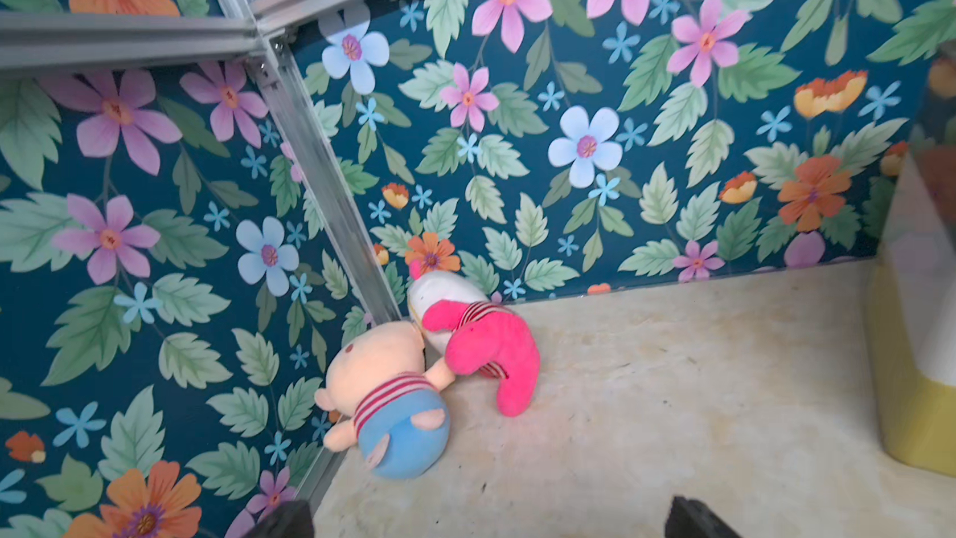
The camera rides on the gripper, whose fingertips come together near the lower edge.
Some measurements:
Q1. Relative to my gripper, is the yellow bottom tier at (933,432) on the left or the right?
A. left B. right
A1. B

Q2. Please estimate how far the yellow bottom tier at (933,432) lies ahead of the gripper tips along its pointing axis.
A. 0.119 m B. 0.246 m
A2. A

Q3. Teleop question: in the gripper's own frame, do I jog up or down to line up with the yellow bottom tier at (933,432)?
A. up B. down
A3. B

